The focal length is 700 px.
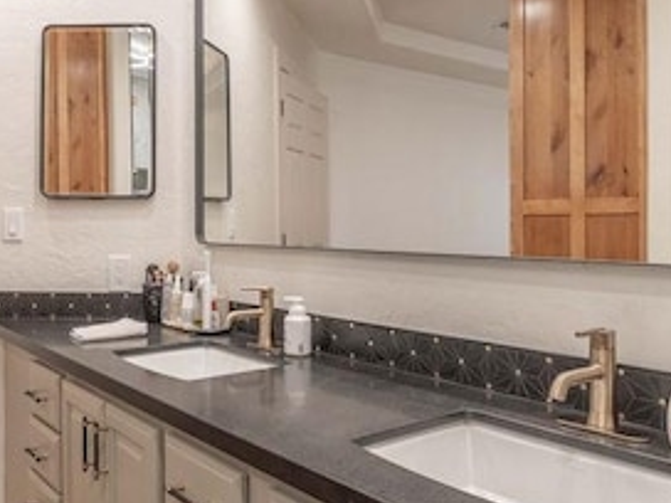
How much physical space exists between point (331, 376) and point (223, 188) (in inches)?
36.1

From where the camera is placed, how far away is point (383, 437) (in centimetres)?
119

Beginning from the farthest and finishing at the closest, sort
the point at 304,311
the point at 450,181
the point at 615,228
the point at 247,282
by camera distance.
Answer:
1. the point at 247,282
2. the point at 304,311
3. the point at 450,181
4. the point at 615,228

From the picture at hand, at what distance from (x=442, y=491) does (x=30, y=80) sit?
2204 mm

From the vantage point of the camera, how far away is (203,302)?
7.13ft

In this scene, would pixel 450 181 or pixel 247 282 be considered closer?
pixel 450 181

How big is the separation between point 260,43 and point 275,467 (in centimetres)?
143

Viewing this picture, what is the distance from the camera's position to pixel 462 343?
154 centimetres

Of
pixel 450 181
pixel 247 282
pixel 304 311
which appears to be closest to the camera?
pixel 450 181

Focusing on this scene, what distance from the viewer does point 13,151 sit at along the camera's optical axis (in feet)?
8.11

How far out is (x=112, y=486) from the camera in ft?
5.24

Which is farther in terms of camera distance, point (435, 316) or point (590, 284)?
point (435, 316)

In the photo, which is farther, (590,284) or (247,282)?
(247,282)

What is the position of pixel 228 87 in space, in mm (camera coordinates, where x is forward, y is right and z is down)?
(2270, -359, -539)

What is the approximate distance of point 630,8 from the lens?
1250mm

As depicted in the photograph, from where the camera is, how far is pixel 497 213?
1.47 meters

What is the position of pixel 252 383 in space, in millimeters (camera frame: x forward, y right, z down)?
(1545, -188, 293)

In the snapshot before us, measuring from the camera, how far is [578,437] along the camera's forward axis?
1.18 m

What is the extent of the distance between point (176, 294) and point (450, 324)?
1.04 meters

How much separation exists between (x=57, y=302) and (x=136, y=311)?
0.29 m

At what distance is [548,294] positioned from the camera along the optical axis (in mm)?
1416

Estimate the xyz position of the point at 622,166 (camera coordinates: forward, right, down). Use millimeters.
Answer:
(1276, 504, -151)

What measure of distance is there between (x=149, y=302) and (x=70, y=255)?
0.37 metres
